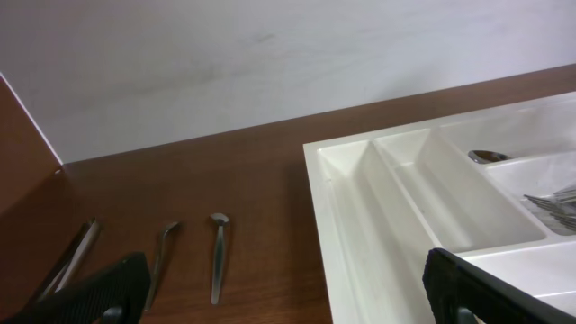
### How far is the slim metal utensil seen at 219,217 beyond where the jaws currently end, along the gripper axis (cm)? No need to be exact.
25

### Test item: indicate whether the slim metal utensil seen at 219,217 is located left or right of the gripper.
left

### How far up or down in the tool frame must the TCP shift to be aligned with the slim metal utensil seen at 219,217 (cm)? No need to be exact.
17 down

